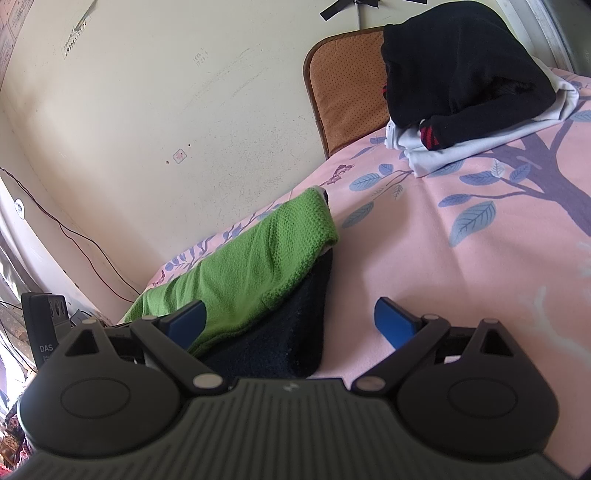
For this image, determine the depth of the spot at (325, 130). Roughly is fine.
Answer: 19 inches
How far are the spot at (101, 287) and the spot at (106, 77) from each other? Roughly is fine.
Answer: 28 inches
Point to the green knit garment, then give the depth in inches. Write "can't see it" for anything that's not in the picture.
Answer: (259, 266), 10 inches
